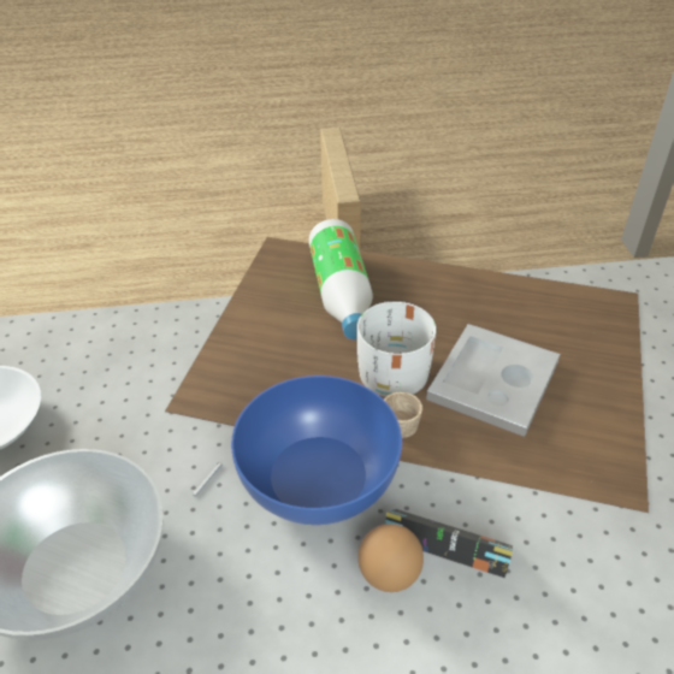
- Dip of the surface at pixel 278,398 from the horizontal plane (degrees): 80 deg
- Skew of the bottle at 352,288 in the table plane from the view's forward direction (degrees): 9 deg
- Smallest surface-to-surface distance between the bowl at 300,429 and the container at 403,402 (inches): 0.6 in
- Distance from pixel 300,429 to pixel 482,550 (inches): 8.8 in
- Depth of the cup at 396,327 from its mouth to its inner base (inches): 2.5 in
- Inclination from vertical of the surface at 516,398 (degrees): 90 deg
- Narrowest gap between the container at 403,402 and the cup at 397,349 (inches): 0.6 in
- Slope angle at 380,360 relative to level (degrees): 89 deg
